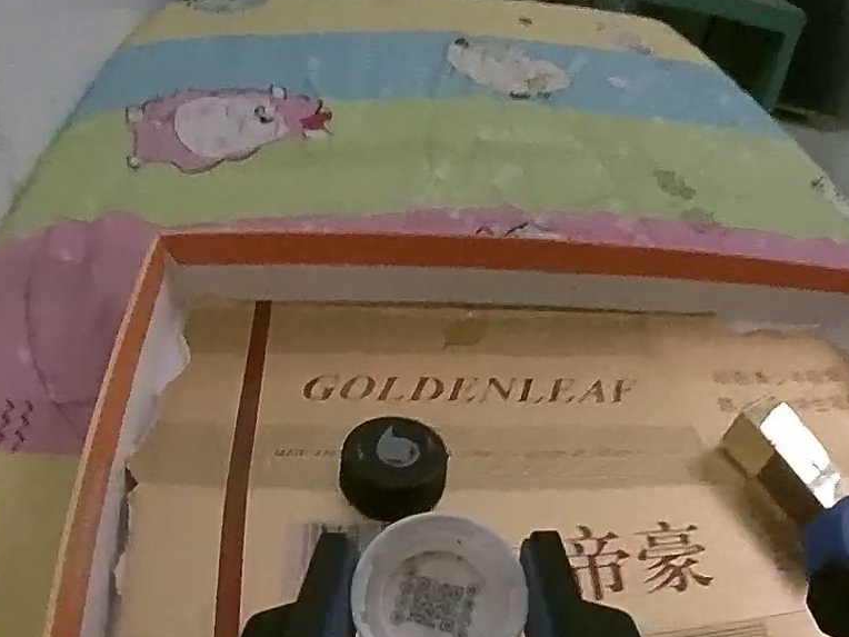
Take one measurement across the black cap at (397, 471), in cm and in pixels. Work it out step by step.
Actual size ≈ 2.9 cm
Endpoints: (338, 471), (447, 471)
Apparent size = 447 - 338 = 109 px
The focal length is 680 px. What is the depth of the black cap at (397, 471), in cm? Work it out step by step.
Distance from the camera = focal length * actual size / apparent size = 680 * 2.9 / 109 = 18.1 cm
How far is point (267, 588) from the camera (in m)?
0.17
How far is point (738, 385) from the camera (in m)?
0.24
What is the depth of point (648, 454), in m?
0.21
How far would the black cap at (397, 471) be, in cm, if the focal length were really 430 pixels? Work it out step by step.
Distance from the camera = focal length * actual size / apparent size = 430 * 2.9 / 109 = 11.4 cm
